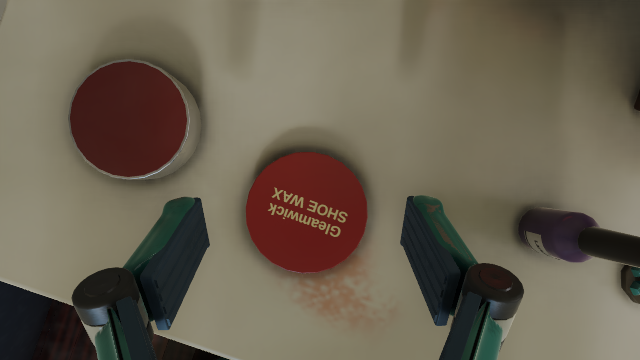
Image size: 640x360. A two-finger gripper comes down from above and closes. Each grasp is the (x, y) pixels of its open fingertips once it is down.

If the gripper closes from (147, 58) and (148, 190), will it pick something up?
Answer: Yes

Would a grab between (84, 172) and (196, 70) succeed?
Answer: Yes

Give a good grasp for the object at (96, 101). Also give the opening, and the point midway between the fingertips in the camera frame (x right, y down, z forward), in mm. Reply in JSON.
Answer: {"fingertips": [[121, 196], [165, 52]], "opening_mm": 87, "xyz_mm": [-102, -32, 190]}

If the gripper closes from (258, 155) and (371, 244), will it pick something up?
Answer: Yes

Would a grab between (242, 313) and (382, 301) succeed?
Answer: No

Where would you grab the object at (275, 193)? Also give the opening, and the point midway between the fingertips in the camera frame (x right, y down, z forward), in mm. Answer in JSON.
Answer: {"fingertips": [[231, 201], [381, 221]], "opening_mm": 90, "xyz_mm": [-8, 19, 194]}

